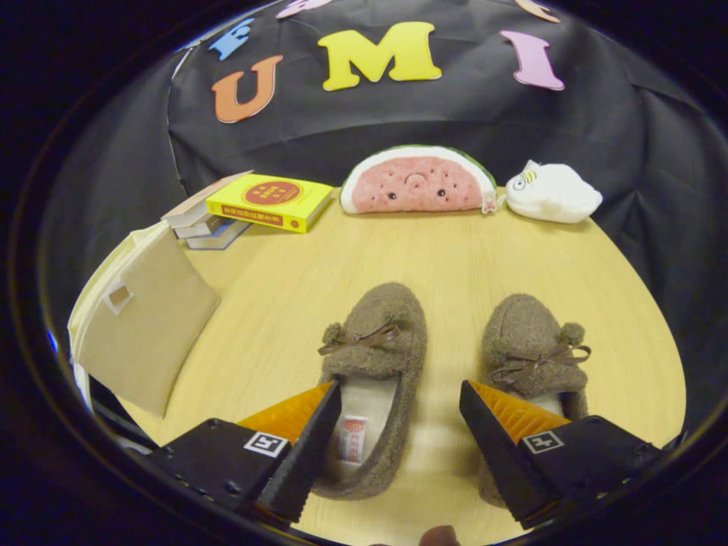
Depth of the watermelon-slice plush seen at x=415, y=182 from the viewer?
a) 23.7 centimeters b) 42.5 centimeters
b) 42.5 centimeters
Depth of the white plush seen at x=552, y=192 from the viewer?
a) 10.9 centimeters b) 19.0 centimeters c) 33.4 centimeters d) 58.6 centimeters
c) 33.4 centimeters
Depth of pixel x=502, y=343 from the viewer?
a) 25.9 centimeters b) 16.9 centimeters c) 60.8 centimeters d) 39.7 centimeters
b) 16.9 centimeters
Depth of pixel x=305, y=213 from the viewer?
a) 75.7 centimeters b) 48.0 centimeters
b) 48.0 centimeters
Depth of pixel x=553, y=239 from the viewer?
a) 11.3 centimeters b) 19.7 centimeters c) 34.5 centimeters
c) 34.5 centimeters
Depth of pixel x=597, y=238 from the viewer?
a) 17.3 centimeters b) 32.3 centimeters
b) 32.3 centimeters
